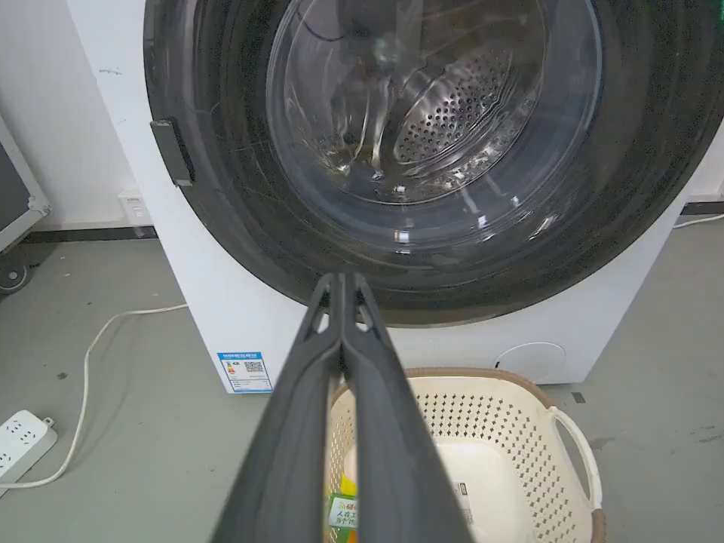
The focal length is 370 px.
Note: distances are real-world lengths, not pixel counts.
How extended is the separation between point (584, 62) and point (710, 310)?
0.749 metres

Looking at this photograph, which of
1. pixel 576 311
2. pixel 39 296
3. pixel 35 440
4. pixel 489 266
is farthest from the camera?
pixel 39 296

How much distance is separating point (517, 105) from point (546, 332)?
0.325m

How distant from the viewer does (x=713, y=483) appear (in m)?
0.521

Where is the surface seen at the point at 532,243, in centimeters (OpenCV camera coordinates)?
(18.1, -3.0, 39.6)

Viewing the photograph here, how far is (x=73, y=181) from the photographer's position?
3.167 ft

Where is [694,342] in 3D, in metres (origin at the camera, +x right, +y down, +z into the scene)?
(0.647, 0.139, 0.710)

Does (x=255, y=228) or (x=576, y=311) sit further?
(x=576, y=311)

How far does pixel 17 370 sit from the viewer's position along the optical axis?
0.728 metres

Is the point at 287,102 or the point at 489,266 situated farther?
the point at 489,266

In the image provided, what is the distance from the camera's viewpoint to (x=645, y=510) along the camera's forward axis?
1.647 feet

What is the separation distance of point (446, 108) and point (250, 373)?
18.80 inches

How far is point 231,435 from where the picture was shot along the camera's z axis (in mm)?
601

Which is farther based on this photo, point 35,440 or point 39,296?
point 39,296

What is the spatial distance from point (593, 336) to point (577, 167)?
1.008ft

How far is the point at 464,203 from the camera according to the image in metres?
0.438

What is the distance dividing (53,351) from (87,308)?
0.441ft

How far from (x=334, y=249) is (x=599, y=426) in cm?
53.1

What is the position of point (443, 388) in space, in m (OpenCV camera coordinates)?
(0.114, 0.166, 0.526)

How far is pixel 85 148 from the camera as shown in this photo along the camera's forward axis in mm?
906

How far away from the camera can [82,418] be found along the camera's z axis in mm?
637

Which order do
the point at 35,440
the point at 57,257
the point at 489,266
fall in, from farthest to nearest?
the point at 57,257
the point at 35,440
the point at 489,266

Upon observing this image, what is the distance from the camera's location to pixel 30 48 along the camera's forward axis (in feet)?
2.463
